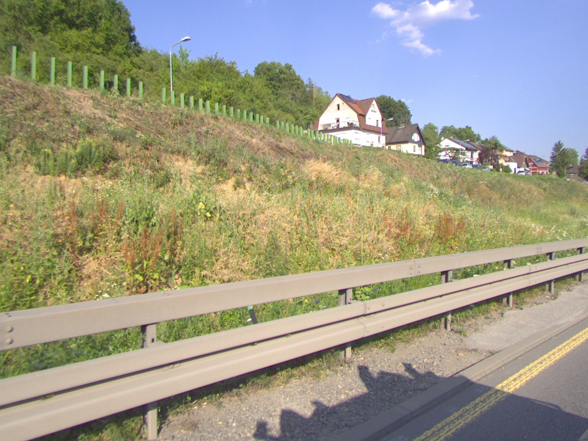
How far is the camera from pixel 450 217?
38.9ft

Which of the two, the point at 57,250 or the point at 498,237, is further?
the point at 498,237

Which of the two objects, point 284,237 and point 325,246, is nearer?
point 284,237

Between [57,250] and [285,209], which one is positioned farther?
[285,209]

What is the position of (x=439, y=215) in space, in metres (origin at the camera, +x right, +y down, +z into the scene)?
(3.97, -0.15, 12.06)

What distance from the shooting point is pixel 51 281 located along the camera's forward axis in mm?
4856

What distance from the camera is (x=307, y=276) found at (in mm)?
7506

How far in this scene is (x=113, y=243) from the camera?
17.8ft

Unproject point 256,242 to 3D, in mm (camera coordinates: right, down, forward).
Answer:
(-615, 340, 6898)

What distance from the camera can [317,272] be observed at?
305 inches

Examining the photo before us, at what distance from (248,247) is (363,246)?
104 inches

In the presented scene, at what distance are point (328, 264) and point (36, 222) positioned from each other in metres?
4.80

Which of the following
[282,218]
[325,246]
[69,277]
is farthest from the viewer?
[325,246]

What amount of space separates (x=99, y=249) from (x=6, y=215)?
1204 millimetres

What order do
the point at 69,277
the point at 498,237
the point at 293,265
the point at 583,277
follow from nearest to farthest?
the point at 69,277 → the point at 293,265 → the point at 583,277 → the point at 498,237

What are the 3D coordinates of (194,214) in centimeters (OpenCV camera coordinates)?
(-175, -10, 737)

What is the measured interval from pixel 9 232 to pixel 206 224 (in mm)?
2950

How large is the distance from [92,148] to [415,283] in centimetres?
770

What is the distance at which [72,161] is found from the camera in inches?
351

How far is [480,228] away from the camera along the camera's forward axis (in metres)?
13.7

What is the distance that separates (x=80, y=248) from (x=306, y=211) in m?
4.67

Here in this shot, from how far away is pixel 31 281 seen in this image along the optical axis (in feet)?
15.1

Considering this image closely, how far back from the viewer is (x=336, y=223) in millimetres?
8902
